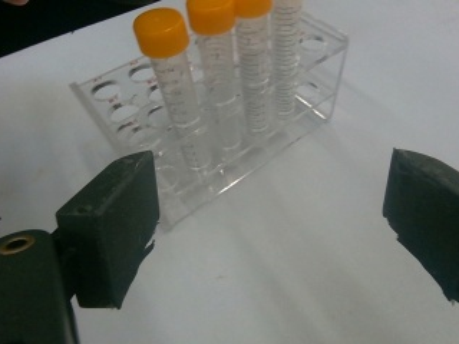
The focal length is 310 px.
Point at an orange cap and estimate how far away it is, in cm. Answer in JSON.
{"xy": [159, 29], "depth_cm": 12.0}
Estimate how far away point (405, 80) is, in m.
0.276
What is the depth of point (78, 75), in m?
0.301
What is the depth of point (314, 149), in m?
0.235
